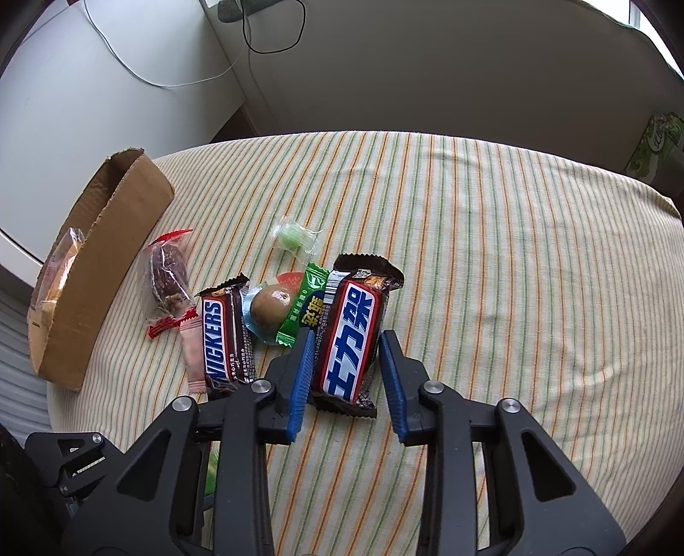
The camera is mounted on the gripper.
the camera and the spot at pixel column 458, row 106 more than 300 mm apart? Yes.
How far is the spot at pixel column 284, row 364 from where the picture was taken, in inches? Approx. 3.6 in.
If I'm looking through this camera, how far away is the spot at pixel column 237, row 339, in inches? Approx. 5.1 in.
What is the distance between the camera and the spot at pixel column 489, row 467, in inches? Approx. 2.1 in.
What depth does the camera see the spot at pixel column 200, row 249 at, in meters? Approx. 0.183 m.
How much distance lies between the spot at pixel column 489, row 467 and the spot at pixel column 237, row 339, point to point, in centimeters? Approx. 12.8 cm.
